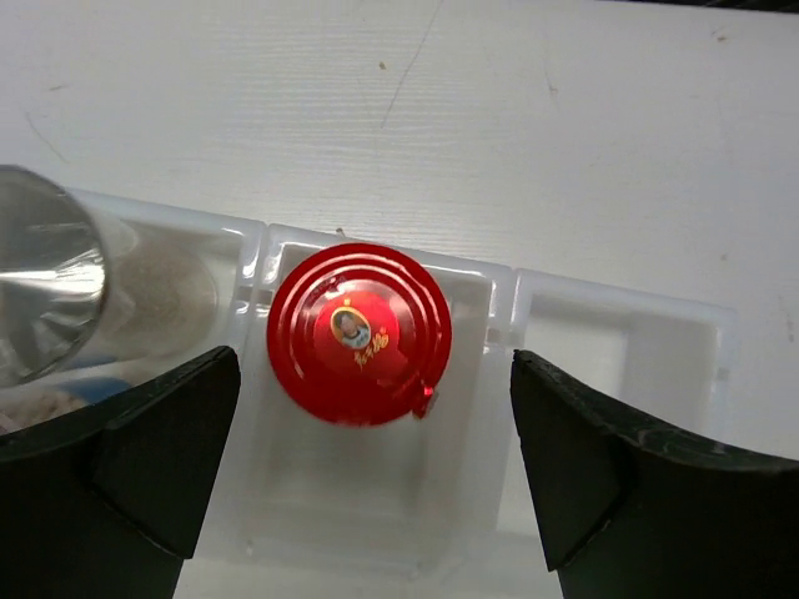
<question>Determine the left-right offset of the faceted silver round lid near column 51, row 248 from the fingertips.
Options: right: 10 centimeters | left: 10 centimeters</question>
<answer>left: 10 centimeters</answer>
<question>The faceted silver round lid near column 51, row 248: how far in front of the fingers, along the direction the hand points?
Options: 1 centimeter | 2 centimeters</question>
<answer>2 centimeters</answer>
<question>How far away is the red lid near column 358, row 331 from the hand's fingertips? No need to be exact.</question>
<answer>2 centimeters</answer>
